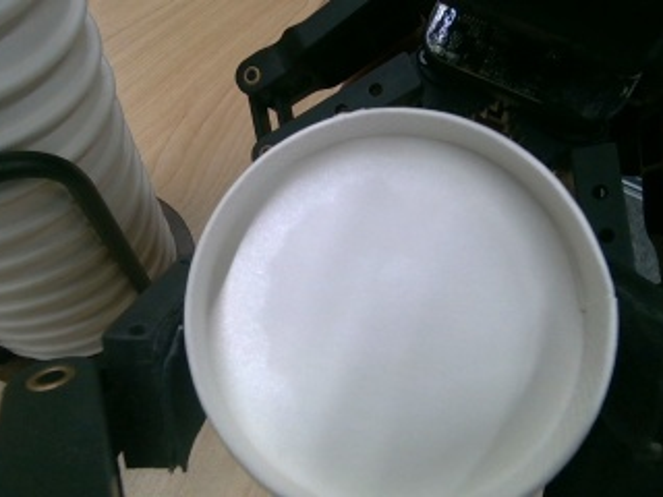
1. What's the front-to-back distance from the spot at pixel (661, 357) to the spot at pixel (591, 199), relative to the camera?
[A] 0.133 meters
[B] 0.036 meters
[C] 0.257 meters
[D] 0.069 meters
[B] 0.036 meters
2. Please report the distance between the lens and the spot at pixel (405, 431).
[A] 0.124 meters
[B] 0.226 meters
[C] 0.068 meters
[C] 0.068 meters
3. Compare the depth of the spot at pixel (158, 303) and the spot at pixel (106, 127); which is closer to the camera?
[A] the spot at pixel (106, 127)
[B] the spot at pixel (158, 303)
[B] the spot at pixel (158, 303)
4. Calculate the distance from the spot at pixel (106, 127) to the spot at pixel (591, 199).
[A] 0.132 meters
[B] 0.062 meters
[A] 0.132 meters
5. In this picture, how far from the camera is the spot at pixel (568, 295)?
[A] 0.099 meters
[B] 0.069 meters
[B] 0.069 meters
